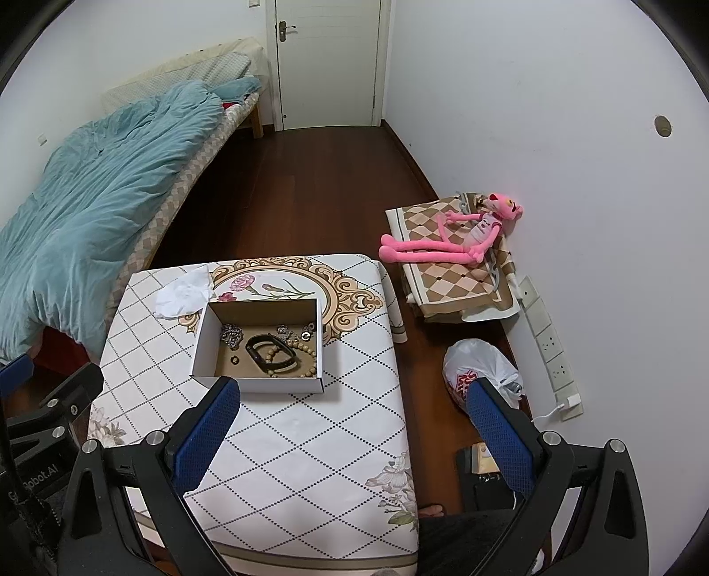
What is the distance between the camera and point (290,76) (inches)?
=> Point (290,76) sits about 62.9 in away.
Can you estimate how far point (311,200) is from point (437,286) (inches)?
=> My estimate is 35.1 in.
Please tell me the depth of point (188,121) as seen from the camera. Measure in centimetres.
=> The camera is 79.9 cm from point (188,121).
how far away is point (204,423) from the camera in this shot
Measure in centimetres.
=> Around 7.6 cm.
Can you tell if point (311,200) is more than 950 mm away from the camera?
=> yes
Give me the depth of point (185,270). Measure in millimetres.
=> Somewhere near 501 mm.
